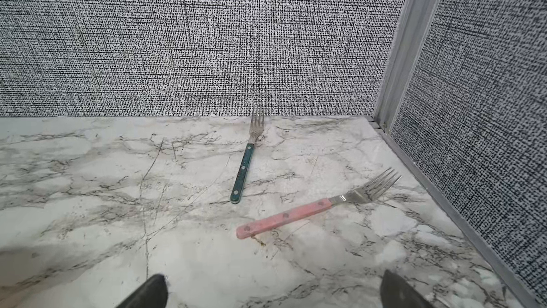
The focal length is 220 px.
Prompt: Robot hand: nearer to the green-handled fork at (x=243, y=171) or to the pink-handled fork at (x=285, y=217)?
Response: the pink-handled fork

